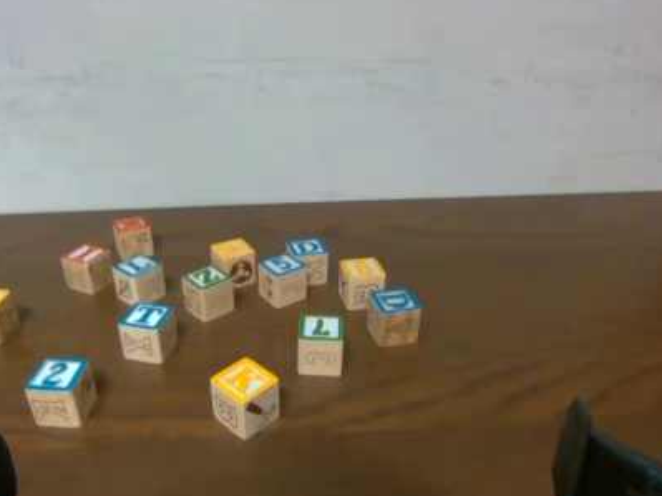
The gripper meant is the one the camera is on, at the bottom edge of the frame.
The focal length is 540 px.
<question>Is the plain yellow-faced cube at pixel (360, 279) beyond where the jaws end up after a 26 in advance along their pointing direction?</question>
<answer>no</answer>
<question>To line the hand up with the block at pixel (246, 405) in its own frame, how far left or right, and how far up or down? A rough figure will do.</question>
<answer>left by 2 cm, down by 12 cm</answer>
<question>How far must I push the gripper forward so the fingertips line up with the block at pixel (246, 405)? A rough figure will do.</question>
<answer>about 18 cm</answer>
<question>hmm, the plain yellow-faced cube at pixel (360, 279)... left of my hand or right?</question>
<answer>right</answer>
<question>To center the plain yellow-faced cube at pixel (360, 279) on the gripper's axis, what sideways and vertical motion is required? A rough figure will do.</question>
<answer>right by 6 cm, down by 10 cm</answer>
